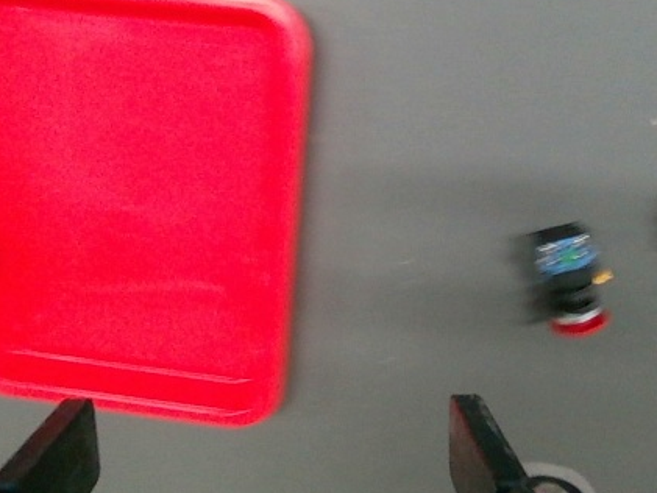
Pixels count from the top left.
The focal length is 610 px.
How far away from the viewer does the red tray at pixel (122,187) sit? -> That's 452 millimeters.
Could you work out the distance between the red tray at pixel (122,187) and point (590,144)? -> Roughly 342 millimeters.
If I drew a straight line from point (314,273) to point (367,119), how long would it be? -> Straight line: 125 millimeters.
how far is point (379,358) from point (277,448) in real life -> My estimate is 124 millimeters.
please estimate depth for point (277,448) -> About 523 millimeters from the camera.
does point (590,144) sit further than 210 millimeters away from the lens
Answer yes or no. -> Yes.
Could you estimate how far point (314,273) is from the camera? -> Somewhere near 467 millimeters.
